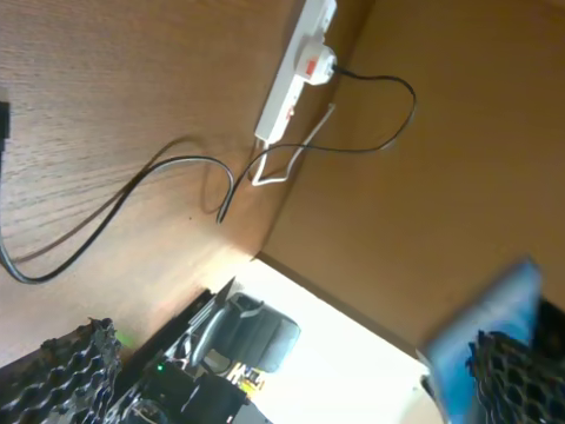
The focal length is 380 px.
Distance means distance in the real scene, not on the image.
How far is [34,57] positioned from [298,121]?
55.7 cm

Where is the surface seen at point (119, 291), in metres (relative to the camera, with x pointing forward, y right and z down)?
(0.418, -0.174, 0.085)

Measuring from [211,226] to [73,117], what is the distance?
347 millimetres

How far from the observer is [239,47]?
0.390 metres

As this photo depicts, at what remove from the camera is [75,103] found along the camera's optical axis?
0.242m

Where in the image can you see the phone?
(491, 318)

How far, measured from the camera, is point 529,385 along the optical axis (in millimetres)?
66

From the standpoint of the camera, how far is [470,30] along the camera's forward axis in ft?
2.486

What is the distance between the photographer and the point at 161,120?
0.333 m

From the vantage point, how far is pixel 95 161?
11.22 inches

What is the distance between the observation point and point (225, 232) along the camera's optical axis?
0.667 metres

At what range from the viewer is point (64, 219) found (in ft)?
0.935

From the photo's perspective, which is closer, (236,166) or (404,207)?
(236,166)

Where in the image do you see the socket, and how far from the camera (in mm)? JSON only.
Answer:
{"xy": [297, 65], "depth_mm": 497}

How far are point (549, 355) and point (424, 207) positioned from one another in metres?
0.607

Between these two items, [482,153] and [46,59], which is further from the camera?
[482,153]

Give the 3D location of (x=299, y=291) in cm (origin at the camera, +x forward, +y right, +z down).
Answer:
(114.0, 5.2, 23.7)

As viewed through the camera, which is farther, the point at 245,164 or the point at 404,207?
the point at 404,207

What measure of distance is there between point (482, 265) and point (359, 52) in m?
0.562
